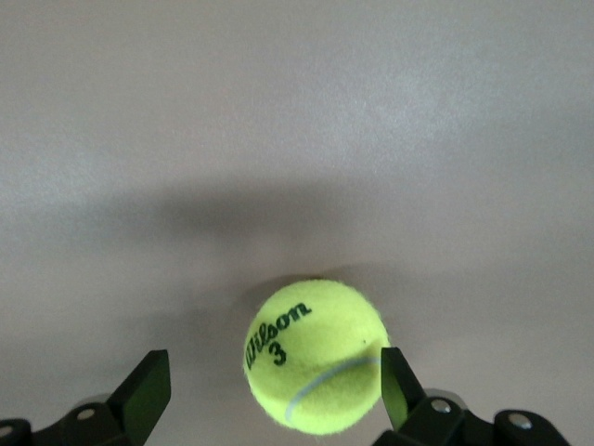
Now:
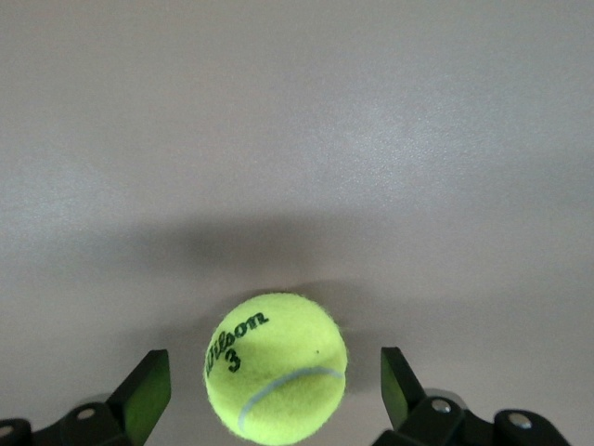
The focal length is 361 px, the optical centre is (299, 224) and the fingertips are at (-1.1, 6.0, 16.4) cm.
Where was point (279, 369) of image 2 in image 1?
[327, 361]
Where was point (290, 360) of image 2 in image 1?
[337, 351]
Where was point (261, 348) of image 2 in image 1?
[307, 341]
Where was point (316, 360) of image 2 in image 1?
[363, 350]
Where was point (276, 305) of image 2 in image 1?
[316, 294]
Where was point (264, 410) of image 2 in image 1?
[313, 402]
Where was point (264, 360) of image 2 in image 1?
[312, 352]
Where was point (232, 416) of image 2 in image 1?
[279, 409]
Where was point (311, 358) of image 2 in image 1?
[358, 348]
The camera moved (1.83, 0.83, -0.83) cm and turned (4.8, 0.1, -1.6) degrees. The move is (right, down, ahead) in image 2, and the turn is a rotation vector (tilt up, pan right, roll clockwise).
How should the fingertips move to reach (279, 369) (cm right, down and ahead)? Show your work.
Match in image 1: (327, 361)
Lens distortion: small
Without the rotation = (327, 361) rotated by (-4.8, -0.1, 1.6) degrees = (323, 398)
Shift in x = 323 - 279 = 44 px
Pixels from centre = 323 - 299 = 24 px
Depth = (focal length × move right - pixels from centre × move ahead) / shift = (361 × 1.83 - 24 × (-0.83)) / 44 = (660.63 - (-19.92)) / 44 = 680.55 / 44 = 15.5 cm
Right of the camera = (x - centre x) × depth / focal length = (279 - 299) × 15.5 / 361 = -0.9 cm
Down from the camera = (y - centre y) × depth / focal length = (369 - 224) × 15.5 / 361 = 6.2 cm
Offset = (right, down, depth) - fingertips = (-0.9, 6.2, 15.5) - (-1.1, 6.0, 16.4) = (0.2, 0.2, -0.9) cm
Would closing now pinch that exact spot? yes
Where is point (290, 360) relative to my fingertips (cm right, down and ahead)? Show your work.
Match in image 1: (337, 351)
Lens distortion: small
Without the rotation = (337, 351) rotated by (-4.8, -0.1, 1.6) degrees = (334, 387)
Shift in x = 334 - 290 = 44 px
Pixels from centre = 334 - 299 = 35 px
Depth = (focal length × move right - pixels from centre × move ahead) / shift = (361 × 1.83 - 35 × (-0.83)) / 44 = (660.63 - (-29.05)) / 44 = 689.68 / 44 = 15.7 cm
Right of the camera = (x - centre x) × depth / focal length = (290 - 299) × 15.7 / 361 = -0.4 cm
Down from the camera = (y - centre y) × depth / focal length = (360 - 224) × 15.7 / 361 = 5.9 cm
Offset = (right, down, depth) - fingertips = (-0.4, 5.9, 15.7) - (-1.1, 6.0, 16.4) = (0.7, -0.1, -0.7) cm
Would closing now pinch that exact spot? yes
